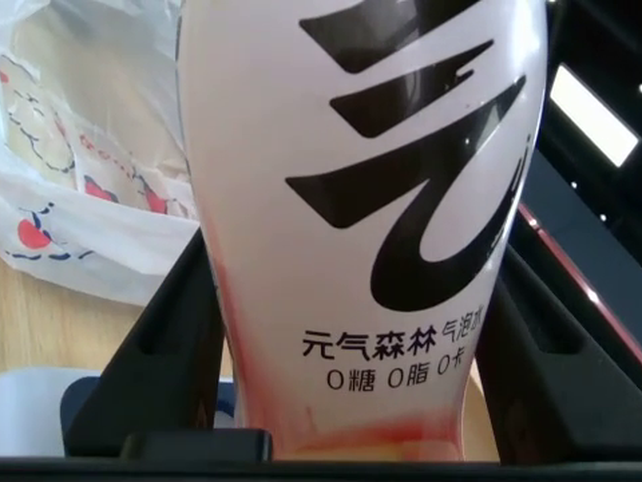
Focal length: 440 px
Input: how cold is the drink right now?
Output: can't tell from a photo
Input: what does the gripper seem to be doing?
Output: it seems to be grasping or picking up a drink bottle.
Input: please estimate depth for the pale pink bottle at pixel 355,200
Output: It's roughly 63 millimetres from the lens.
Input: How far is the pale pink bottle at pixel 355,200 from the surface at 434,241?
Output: It's about 15 millimetres.
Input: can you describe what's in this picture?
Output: a white and pinkish drink bottle with big black lettering fills the middle of the view, between two dark gripper fingers. behind it on the left is a thin white plastic bag with red and blue prints, resting on a light wood-look surface. the right side of the background is dark, with a bright rectangular light.
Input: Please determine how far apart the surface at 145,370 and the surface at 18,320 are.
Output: It comes to 156 millimetres.
